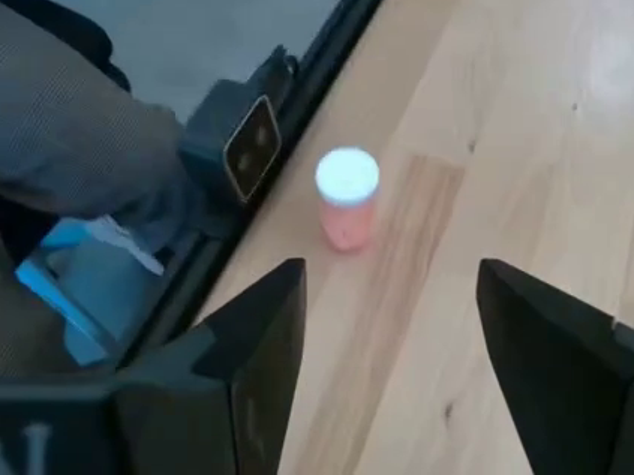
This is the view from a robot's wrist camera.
Determine the left-right offset of the pink bottle from the fingertips. [metres]
Answer:
0.014 meters to the left.
How far forward must the end effector still travel before its fingertips come level with the pink bottle?
A: 0.285 meters
B: 0.172 meters
C: 0.472 meters
D: 0.104 meters
Answer:
D
